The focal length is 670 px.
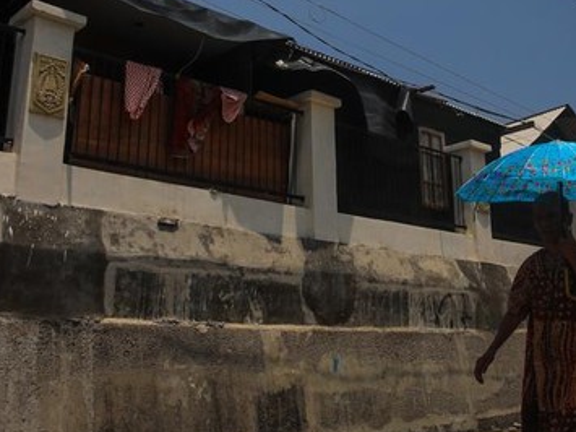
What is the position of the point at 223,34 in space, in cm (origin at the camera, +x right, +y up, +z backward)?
(-79, 215, -791)

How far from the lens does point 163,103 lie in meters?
7.82

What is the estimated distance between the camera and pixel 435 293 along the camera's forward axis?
9.81 metres

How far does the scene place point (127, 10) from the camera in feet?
24.9

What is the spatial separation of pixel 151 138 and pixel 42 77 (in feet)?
5.39

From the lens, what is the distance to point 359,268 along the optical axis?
8.84m

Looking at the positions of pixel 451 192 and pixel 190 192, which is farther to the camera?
pixel 451 192

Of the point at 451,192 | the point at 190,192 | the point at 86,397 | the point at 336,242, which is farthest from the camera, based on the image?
the point at 451,192

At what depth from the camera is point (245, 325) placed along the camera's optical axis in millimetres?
7399

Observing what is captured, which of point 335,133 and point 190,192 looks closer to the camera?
point 190,192

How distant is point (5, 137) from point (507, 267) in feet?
27.2

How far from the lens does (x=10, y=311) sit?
5603 millimetres

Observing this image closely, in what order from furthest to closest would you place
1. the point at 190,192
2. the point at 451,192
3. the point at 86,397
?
the point at 451,192 > the point at 190,192 > the point at 86,397

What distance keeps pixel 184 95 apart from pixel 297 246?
2.28 metres

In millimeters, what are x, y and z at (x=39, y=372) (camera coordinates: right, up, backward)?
(-2181, -1378, -5629)

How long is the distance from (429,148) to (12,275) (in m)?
7.66

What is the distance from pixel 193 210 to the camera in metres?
7.34

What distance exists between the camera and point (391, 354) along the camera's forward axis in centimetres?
883

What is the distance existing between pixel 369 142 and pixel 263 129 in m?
2.09

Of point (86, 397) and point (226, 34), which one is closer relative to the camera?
point (86, 397)

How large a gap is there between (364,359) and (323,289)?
102 centimetres

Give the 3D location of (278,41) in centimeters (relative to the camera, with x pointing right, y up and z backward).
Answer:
(-14, 214, -828)

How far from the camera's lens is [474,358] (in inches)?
393
